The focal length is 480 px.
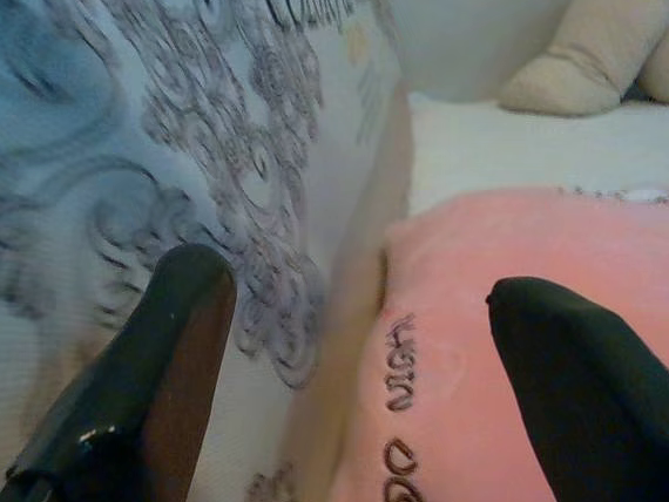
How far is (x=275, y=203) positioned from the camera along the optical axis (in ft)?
0.86

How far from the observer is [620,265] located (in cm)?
25.3

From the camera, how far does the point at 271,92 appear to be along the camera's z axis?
0.947 feet

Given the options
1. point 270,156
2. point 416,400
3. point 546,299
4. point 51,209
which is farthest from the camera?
point 270,156

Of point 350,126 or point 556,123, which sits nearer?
point 350,126

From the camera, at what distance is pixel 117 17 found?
15.3 centimetres

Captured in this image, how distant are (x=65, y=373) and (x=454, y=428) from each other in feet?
0.44

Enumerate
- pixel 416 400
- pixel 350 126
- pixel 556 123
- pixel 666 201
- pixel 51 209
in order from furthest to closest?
pixel 556 123
pixel 350 126
pixel 666 201
pixel 416 400
pixel 51 209

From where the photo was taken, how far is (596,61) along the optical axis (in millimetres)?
991

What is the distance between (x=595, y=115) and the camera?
97.7 cm

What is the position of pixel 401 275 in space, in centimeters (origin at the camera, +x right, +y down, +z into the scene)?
(4.1, 1.5, 29.6)

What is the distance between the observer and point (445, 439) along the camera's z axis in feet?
0.59

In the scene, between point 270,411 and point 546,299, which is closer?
point 546,299

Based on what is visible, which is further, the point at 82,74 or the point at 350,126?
the point at 350,126

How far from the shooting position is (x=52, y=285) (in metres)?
0.11

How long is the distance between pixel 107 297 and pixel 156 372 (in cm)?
7.6

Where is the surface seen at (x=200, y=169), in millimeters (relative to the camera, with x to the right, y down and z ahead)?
(-53, -32, 187)

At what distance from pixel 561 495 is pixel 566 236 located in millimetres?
232

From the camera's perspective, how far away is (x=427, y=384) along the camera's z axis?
0.20m

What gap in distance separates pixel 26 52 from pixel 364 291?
340 mm

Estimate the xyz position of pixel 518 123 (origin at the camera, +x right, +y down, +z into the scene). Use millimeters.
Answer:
(371, -258, 971)

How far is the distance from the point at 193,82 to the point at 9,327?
128mm

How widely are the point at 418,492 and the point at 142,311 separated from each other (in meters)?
0.14
